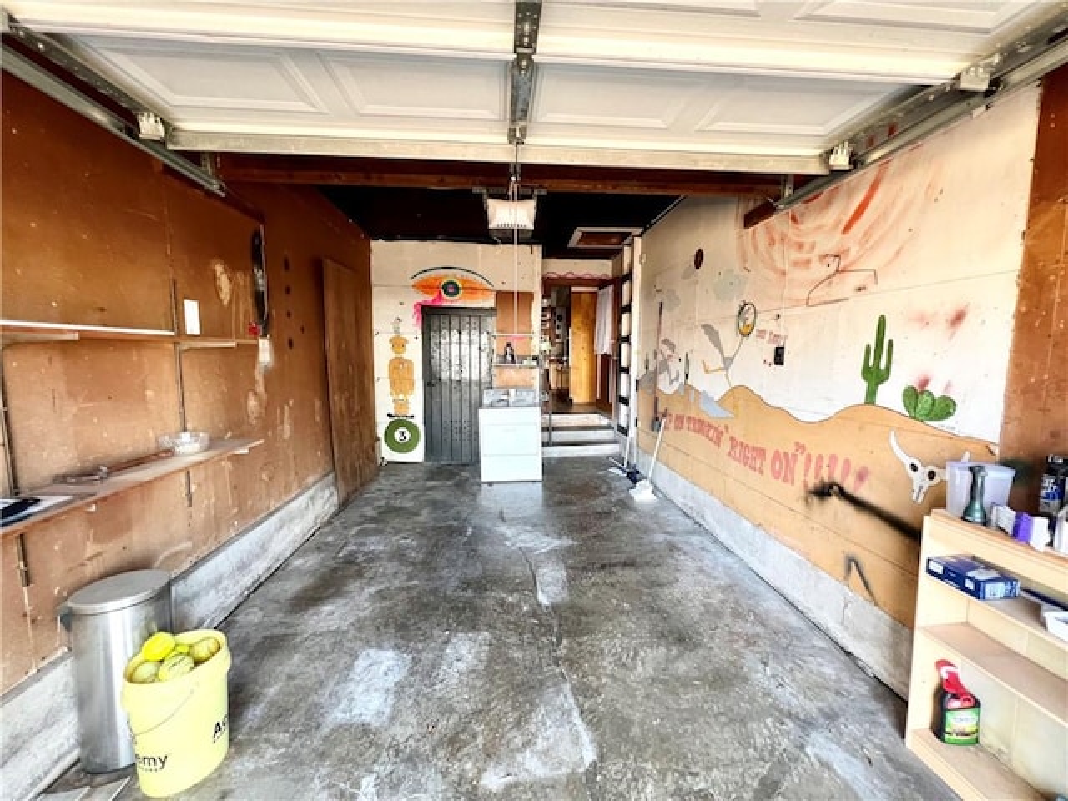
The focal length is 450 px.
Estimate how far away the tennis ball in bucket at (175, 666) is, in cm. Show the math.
Endpoints: (156, 677), (194, 662)
Actual size ≈ 13.7 cm
Size in pixels = √((194 − 156)² + (677 − 662)²) = 41 px
Distance from the camera = focal length × actual size / size in pixels = 450 × 13.7 / 41 = 150.4 cm
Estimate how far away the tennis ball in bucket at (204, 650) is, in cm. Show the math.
Endpoints: (191, 657), (219, 640)
Actual size ≈ 11.7 cm
Size in pixels = √((219 − 191)² + (657 − 640)²) = 33 px
Distance from the camera = focal length × actual size / size in pixels = 450 × 11.7 / 33 = 159.5 cm
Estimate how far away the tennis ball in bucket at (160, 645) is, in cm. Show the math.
Endpoints: (141, 647), (175, 647)
Actual size ≈ 11.7 cm
Size in pixels = 175 − 141 = 34 px
Distance from the camera = focal length × actual size / size in pixels = 450 × 11.7 / 34 = 154.9 cm
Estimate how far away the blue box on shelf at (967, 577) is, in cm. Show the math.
Endpoints: (928, 558), (1016, 597)
Actual size ≈ 31.4 cm
Size in pixels = √((1016 − 928)² + (597 − 558)²) = 96 px
Distance from the camera = focal length × actual size / size in pixels = 450 × 31.4 / 96 = 147.2 cm
